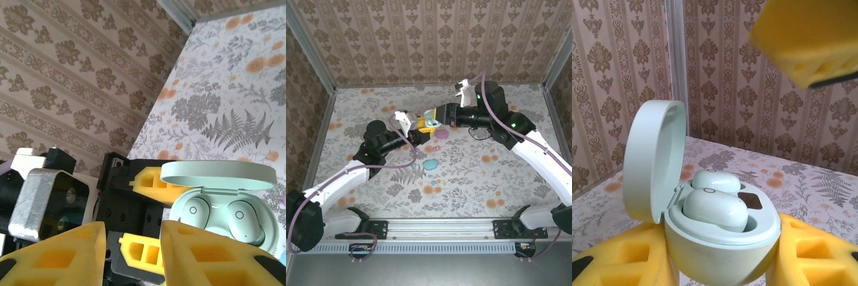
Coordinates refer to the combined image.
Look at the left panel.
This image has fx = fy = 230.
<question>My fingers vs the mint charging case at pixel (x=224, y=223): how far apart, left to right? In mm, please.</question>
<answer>51 mm right to line up with the mint charging case at pixel (x=224, y=223).</answer>
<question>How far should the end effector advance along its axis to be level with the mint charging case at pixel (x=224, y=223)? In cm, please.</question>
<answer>Around 2.8 cm to go.</answer>
